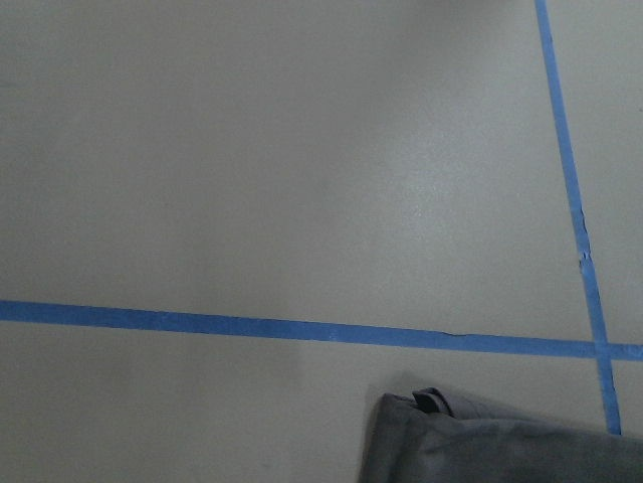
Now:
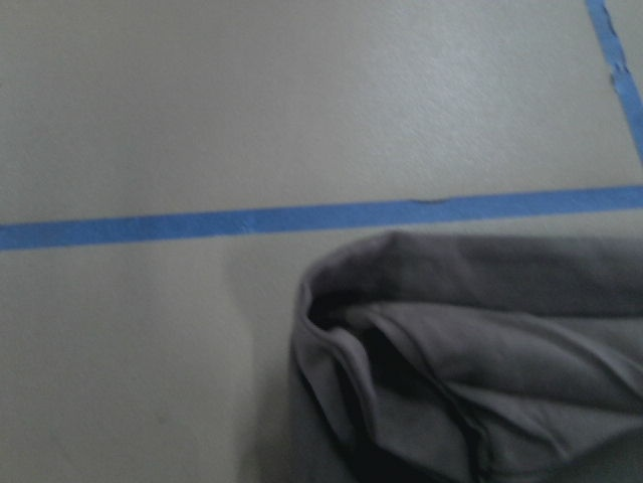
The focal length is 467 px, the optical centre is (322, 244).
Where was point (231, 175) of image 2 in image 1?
[325, 297]
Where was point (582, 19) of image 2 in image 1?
[565, 216]
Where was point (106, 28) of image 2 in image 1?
[245, 172]
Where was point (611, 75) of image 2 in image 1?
[579, 261]
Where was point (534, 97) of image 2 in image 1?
[528, 269]
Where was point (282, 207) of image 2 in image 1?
[357, 325]
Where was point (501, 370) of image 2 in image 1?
[490, 460]
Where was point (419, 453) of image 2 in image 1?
out of view
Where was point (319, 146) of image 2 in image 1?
[385, 284]
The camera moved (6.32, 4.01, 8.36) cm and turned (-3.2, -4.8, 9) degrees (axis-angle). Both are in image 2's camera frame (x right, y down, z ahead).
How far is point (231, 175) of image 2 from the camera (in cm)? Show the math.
Match in image 1: (325, 297)
Lens distortion: small
Without the rotation = (325, 297) rotated by (3.2, 4.8, -9) degrees = (370, 267)
Parallax in x = 370 - 231 = 139 px
Pixels from centre = 370 - 322 = 48 px
Depth = (focal length · move right - pixels from centre · move ahead) / parallax = (467 · 6.32 - 48 · 8.36) / 139 = (2951.44 - 401.28) / 139 = 2550.16 / 139 = 18.3 cm
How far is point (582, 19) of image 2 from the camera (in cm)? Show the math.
Match in image 1: (565, 216)
Lens distortion: small
Without the rotation = (565, 216) rotated by (3.2, 4.8, -9) degrees = (609, 145)
Parallax in y = 145 - 19 = 126 px
Pixels from centre = 145 - 244 = -99 px
Depth = (focal length · move down - pixels from centre · move ahead) / parallax = (467 · 4.01 - (-99) · 8.36) / 126 = (1872.67 - (-827.64)) / 126 = 2700.31 / 126 = 21.4 cm
